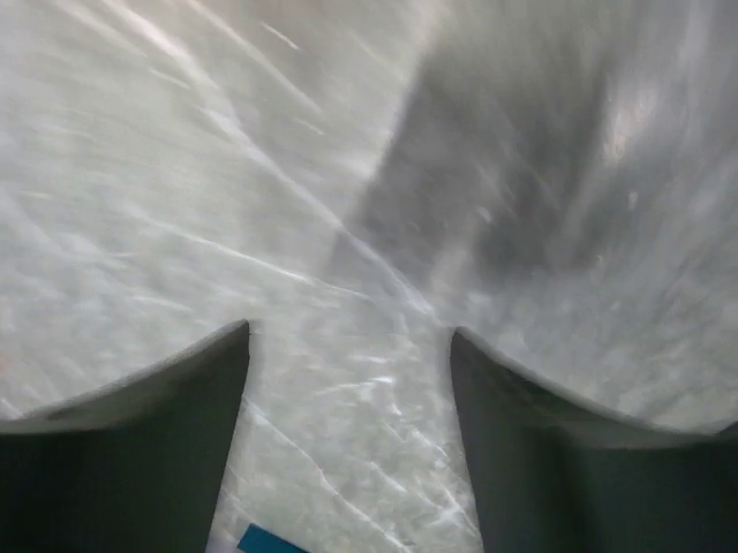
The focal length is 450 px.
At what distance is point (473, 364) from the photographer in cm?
10.5

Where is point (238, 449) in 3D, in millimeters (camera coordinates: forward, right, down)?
(287, -83, 109)

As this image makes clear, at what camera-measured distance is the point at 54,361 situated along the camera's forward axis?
309 mm

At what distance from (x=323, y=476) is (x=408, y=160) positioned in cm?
20.0

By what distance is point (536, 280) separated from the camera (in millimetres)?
161

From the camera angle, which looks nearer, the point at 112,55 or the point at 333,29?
the point at 333,29

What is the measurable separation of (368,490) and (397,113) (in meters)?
0.211

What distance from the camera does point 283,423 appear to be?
10.05 inches

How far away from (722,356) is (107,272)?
10.86 inches

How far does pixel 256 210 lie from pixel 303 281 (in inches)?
1.43

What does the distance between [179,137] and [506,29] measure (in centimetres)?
12.8

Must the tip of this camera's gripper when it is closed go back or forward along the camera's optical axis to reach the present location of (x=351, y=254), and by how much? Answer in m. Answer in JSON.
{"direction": "forward", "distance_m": 0.032}

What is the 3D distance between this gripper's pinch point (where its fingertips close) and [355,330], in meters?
0.052

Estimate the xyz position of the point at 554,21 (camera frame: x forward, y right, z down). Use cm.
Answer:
(12.1, 5.1, -7.0)

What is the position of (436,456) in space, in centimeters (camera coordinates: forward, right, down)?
(22.7, 3.5, 9.0)

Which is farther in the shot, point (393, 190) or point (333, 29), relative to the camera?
point (393, 190)

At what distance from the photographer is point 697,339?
15.2 cm

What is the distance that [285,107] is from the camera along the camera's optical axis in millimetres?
159

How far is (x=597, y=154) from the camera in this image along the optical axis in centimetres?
13.4

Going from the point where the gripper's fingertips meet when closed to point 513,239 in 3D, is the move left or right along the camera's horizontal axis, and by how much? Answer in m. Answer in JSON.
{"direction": "right", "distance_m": 0.056}

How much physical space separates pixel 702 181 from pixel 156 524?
0.161 meters

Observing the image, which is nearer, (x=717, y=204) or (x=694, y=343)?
(x=717, y=204)

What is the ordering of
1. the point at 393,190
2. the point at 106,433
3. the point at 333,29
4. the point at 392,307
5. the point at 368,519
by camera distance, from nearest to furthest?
1. the point at 106,433
2. the point at 333,29
3. the point at 393,190
4. the point at 392,307
5. the point at 368,519

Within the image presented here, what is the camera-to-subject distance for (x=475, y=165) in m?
0.148

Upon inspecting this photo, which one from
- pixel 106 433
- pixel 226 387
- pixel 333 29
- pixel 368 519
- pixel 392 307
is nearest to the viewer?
pixel 106 433

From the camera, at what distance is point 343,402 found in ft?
0.753

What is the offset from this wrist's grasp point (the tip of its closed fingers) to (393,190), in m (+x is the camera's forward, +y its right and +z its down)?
(0.012, 0.015, -0.049)
